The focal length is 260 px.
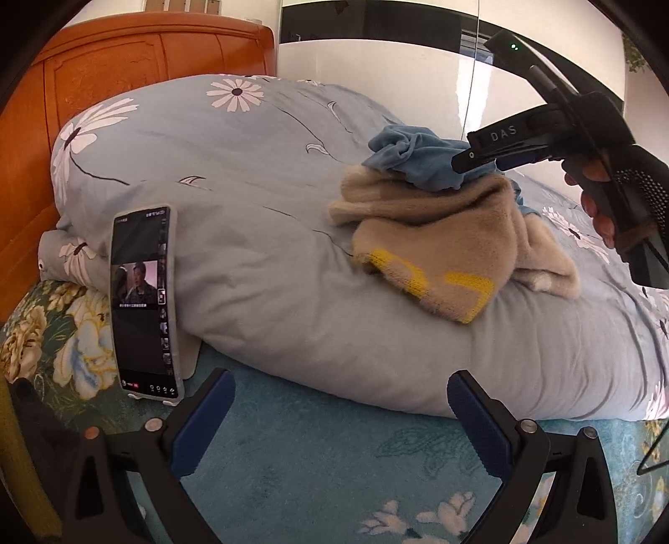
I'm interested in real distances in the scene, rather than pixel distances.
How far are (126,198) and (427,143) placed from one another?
1.050ft

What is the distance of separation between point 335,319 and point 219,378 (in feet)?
0.343

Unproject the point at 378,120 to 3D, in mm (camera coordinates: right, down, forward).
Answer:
(149, -638, 789)

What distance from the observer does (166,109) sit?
0.273 m

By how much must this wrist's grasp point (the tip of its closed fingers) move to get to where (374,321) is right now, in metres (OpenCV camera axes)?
(0.027, -0.014, 0.059)

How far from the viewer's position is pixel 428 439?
17.1cm

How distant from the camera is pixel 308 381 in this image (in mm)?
181

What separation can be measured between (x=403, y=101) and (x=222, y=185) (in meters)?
1.132

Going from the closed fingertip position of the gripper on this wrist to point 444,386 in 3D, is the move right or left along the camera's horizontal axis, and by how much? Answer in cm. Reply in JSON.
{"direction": "right", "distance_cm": 7.7}

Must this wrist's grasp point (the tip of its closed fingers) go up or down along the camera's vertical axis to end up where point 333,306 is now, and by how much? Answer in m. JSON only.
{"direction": "up", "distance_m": 0.025}

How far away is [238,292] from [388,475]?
176 millimetres

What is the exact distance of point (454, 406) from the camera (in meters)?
0.096

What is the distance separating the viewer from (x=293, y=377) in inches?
7.19

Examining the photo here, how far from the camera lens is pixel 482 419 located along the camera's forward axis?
7.3cm

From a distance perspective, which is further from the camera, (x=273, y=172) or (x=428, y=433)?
(x=273, y=172)

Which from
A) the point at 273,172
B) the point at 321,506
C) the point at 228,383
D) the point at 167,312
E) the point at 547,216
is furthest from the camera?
the point at 547,216

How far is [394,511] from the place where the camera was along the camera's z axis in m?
0.130

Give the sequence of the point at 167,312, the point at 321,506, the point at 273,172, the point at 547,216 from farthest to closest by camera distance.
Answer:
the point at 547,216
the point at 273,172
the point at 167,312
the point at 321,506

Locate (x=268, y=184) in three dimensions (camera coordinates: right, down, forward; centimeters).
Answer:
(-10.8, -17.0, 36.7)

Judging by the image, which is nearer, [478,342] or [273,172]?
[478,342]

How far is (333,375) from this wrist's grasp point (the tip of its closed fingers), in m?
0.048

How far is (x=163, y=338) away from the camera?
0.164 m

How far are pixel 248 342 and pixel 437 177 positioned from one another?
233mm

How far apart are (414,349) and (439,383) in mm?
31

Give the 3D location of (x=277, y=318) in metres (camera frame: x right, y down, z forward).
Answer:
(-0.043, 0.018, 0.177)

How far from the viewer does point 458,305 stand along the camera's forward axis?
0.636ft

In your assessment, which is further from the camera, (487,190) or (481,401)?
(487,190)
